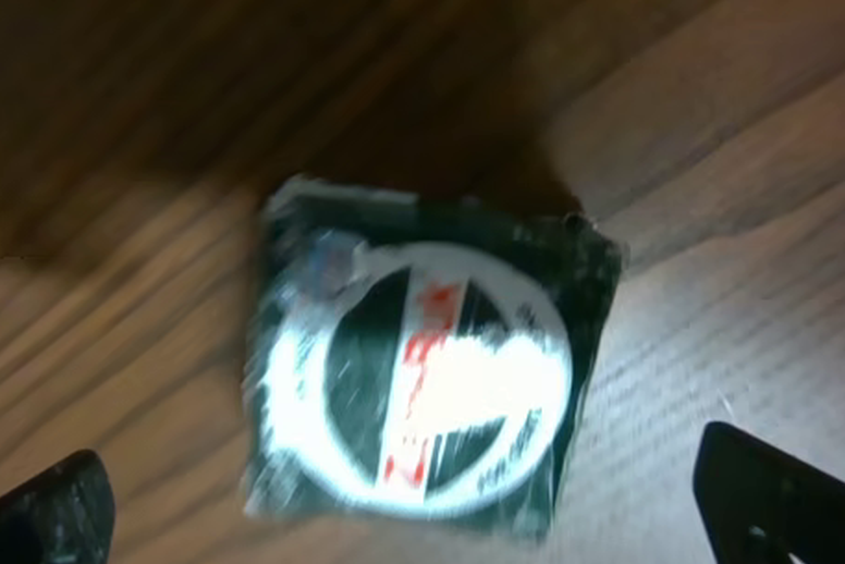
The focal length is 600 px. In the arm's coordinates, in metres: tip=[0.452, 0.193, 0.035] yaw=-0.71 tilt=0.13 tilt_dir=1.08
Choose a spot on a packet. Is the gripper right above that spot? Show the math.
Packet: pixel (433, 313)
Going straight down, the gripper lands at: (390, 433)
Error right in the image ≈ 0.007 m
Error up in the image ≈ 0.024 m
Image right, in the arm's axes = (cos(yaw), sin(yaw)) = (cos(-0.71), sin(-0.71)) = (0.758, -0.652)
Image up, in the arm's axes = (-sin(yaw), cos(yaw)) = (0.652, 0.758)
Move = error right * image right + error up * image up = 0.007 * (0.758, -0.652) + 0.024 * (0.652, 0.758) = (0.021, 0.014) m
New position = tip + move = (0.452, 0.193) + (0.021, 0.014) = (0.473, 0.207) m
Distance to move = sqrt(0.021^2 + 0.014^2) = 0.025 m
Lined up (within 0.02 m)? 0.025 >= 0.02, so no
